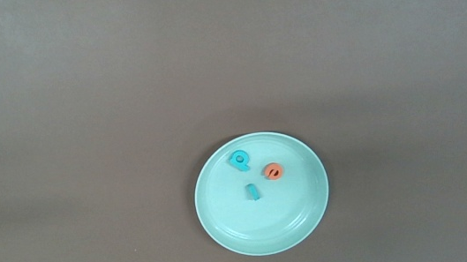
the blue plate how wide
Roughly is fine. Don't use digits. Answer: twenty centimetres
Can you tell how far the blue plate is from the camera? Roughly is fine. Don't use digits. Answer: fifty-four centimetres
